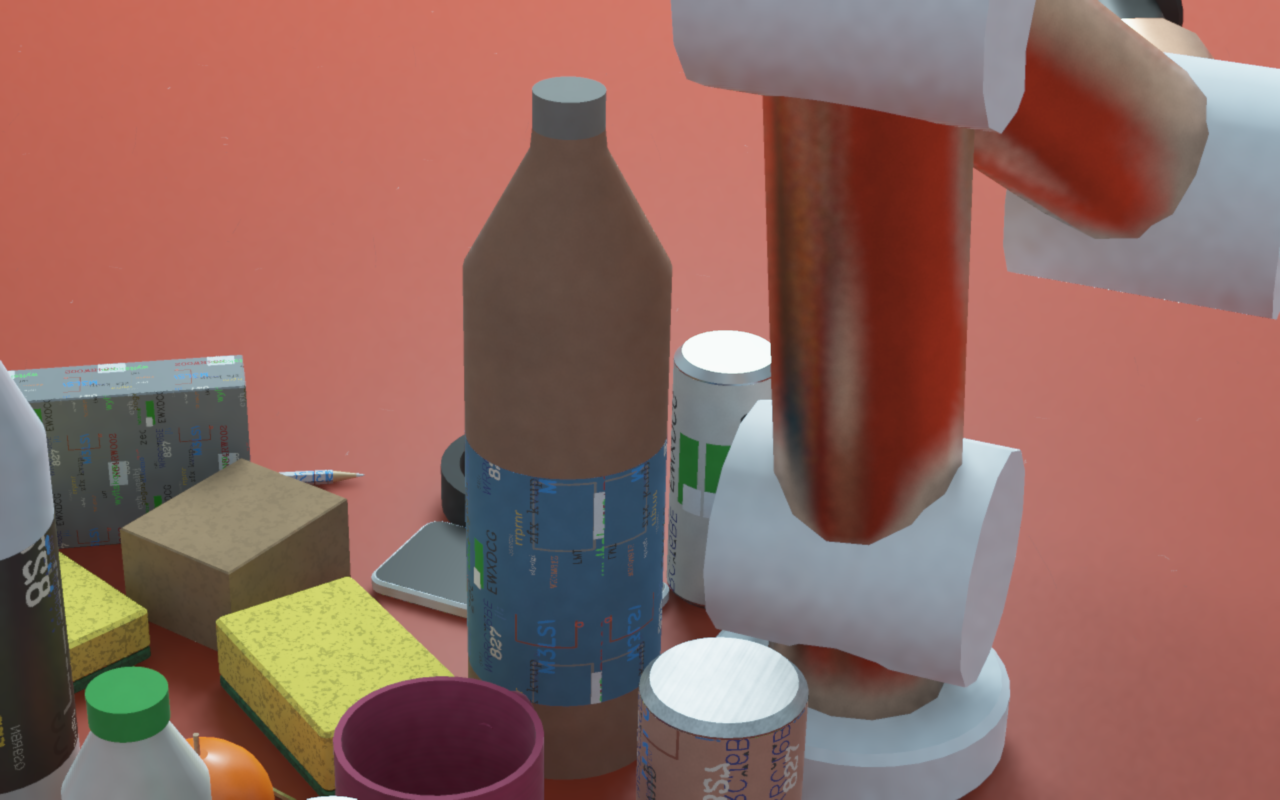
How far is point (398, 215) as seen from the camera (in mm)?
1615

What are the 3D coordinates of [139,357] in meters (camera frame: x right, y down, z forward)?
(-0.299, -0.025, 1.420)

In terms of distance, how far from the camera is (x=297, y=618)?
1.11 m

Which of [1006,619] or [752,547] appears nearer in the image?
[752,547]

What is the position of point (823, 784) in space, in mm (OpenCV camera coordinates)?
(80, 167, 1033)

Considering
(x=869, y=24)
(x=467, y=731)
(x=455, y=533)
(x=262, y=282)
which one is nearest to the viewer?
(x=869, y=24)

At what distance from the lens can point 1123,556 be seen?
1.24 meters

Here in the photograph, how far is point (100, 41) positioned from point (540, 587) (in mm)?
1042

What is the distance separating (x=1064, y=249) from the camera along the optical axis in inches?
39.88

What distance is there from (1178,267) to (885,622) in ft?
0.64

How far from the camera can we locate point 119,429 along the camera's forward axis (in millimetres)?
1201

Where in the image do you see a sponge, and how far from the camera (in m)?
(314,667), 1.071 m

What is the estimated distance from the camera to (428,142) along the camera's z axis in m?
1.73

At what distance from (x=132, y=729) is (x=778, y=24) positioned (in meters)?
0.34

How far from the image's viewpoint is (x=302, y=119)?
5.803 ft

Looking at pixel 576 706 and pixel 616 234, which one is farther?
pixel 576 706

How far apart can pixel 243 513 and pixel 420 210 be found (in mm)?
495

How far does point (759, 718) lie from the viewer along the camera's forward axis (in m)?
0.90
